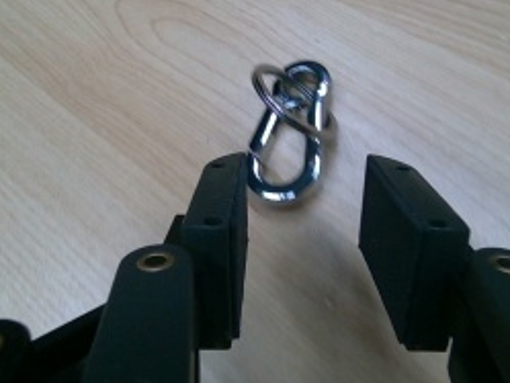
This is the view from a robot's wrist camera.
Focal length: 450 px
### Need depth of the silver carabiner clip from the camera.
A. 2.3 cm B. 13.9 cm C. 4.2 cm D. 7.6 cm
B. 13.9 cm

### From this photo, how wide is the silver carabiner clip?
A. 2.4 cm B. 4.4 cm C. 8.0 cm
A. 2.4 cm

